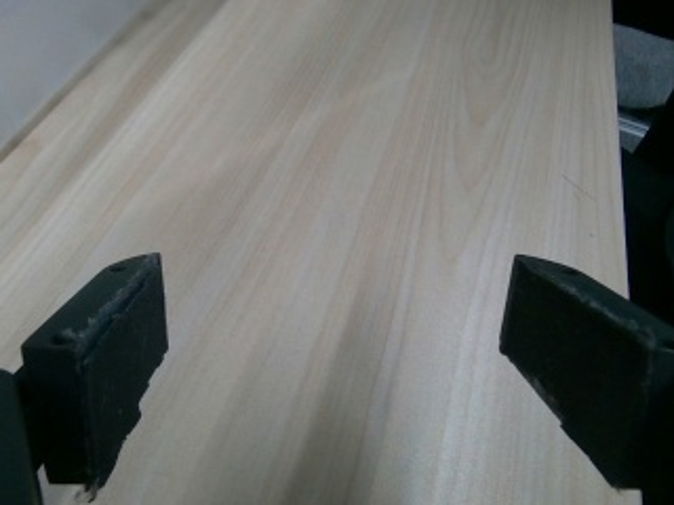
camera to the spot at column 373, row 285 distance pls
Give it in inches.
6.5in
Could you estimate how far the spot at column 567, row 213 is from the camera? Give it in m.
0.202m
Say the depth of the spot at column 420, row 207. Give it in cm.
18.9cm
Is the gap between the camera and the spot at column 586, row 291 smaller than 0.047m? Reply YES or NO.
NO
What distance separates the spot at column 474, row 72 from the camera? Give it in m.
0.245m
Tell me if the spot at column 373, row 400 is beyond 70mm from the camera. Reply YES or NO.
YES
